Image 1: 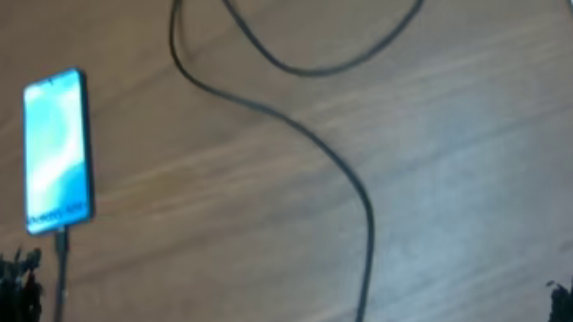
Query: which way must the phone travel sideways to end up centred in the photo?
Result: Right
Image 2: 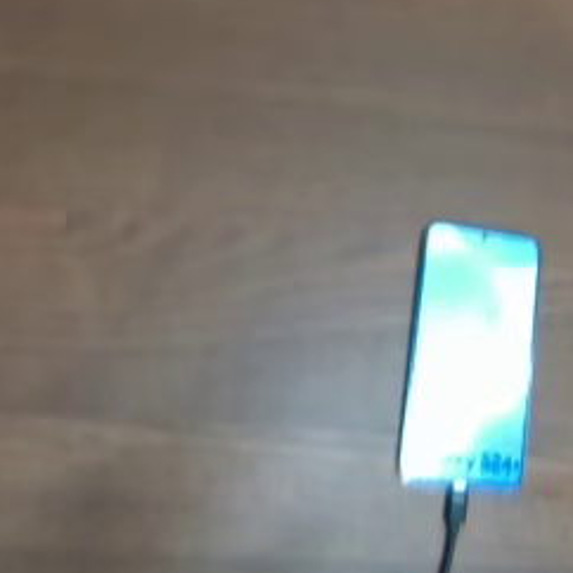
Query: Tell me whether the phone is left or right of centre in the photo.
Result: Right
